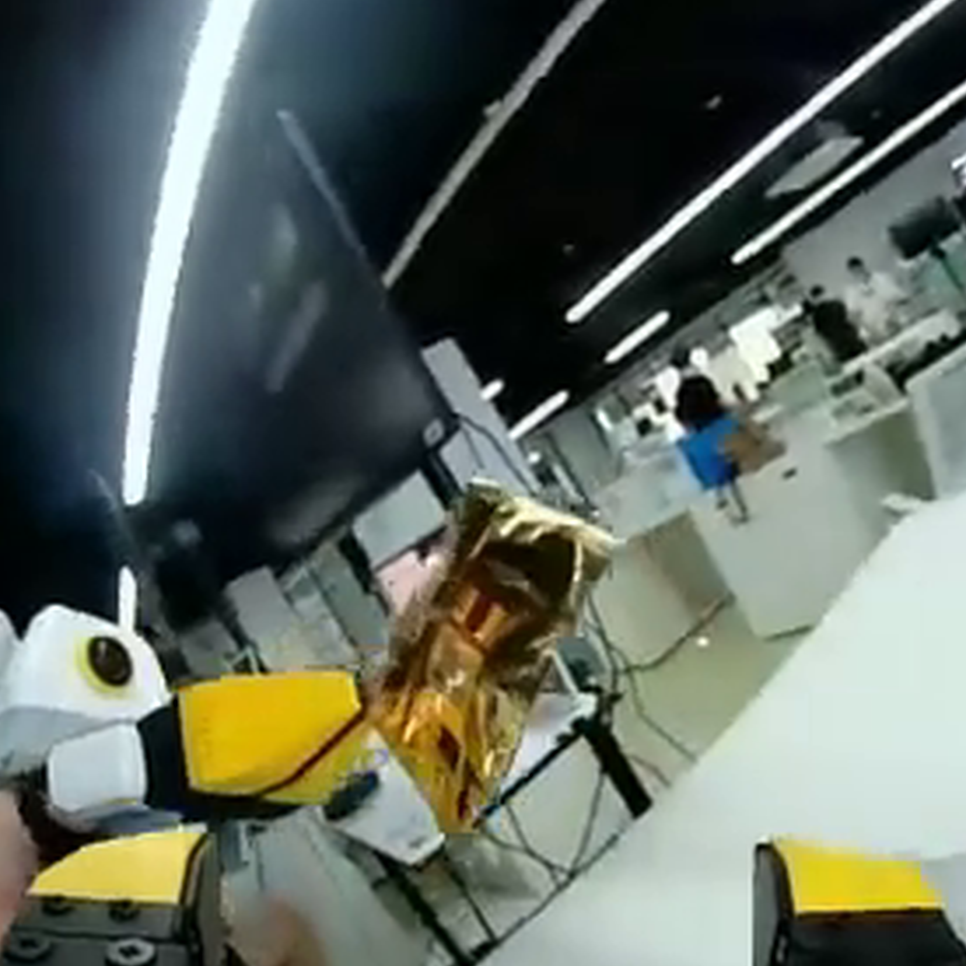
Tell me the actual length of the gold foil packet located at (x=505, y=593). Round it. Looks like 6 cm.
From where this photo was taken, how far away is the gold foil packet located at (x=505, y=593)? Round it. Maybe 14 cm.
